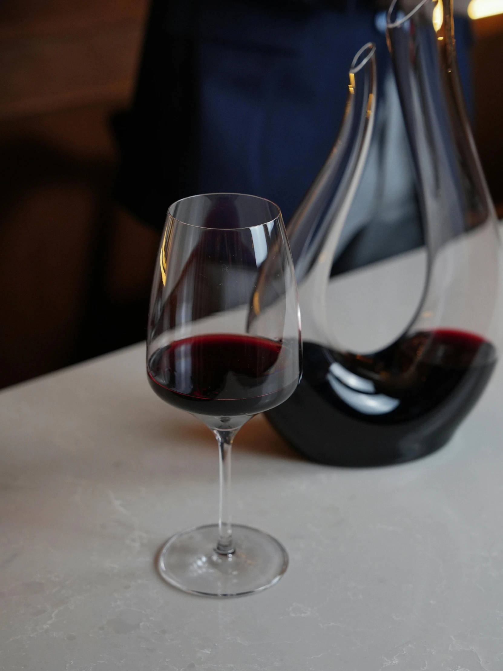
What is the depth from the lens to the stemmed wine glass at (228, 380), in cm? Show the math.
Opposite edges: (223, 192), (223, 595)
Physical size across the line of sight ~ 24.0 cm
Size in the image = 595 - 192 = 403 px
Focal length ~ 780 px
Depth = focal length * physical size / size in the image = 780 * 24.0 / 403 = 46.5 cm
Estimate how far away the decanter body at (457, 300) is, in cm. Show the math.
Opposite edges: (449, 0), (311, 459)
Physical size across the line of sight ~ 38.5 cm
Size in the image = sqrt((449 - 311)**2 + (459 - 0)**2) = 479 px
Depth = focal length * physical size / size in the image = 780 * 38.5 / 479 = 62.7 cm
